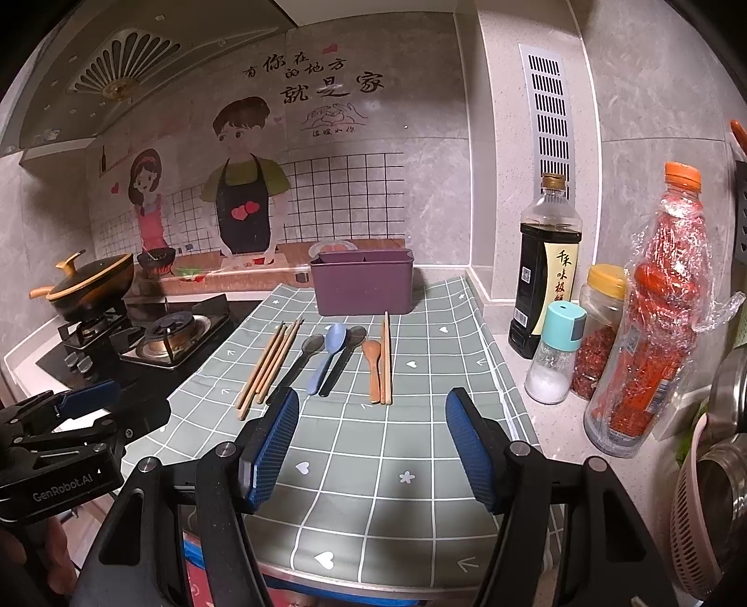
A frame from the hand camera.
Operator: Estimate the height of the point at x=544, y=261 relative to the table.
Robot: 0.148 metres
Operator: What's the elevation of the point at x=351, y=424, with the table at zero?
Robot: 0.000 metres
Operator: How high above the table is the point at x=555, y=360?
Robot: 0.059 metres
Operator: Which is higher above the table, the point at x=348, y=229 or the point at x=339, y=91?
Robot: the point at x=339, y=91
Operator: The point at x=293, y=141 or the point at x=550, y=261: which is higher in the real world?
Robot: the point at x=293, y=141
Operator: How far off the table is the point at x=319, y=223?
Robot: 0.162 metres
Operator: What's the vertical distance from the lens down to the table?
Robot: 0.232 metres
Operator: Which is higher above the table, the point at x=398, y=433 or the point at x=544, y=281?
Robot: the point at x=544, y=281
